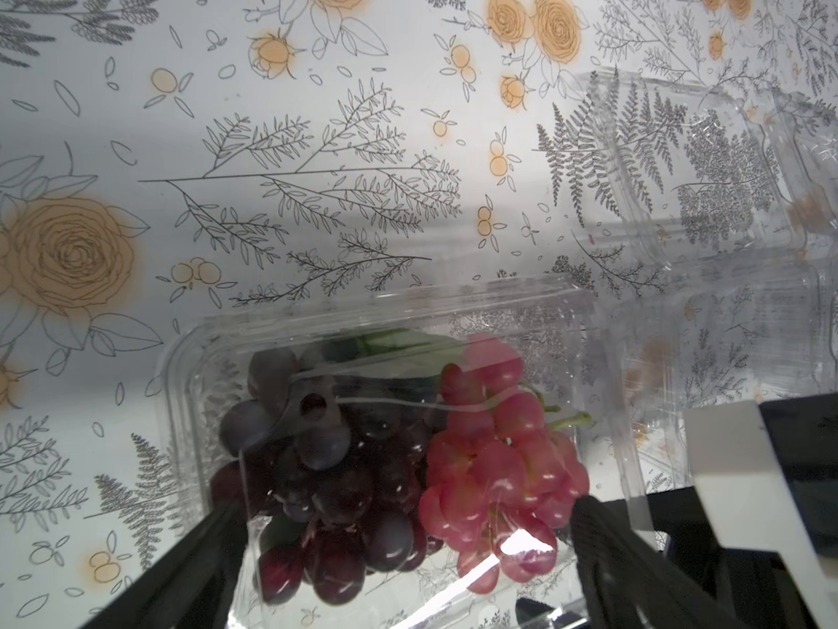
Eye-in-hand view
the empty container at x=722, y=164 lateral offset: right by 0.273 meters
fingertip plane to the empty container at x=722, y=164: 0.261 meters
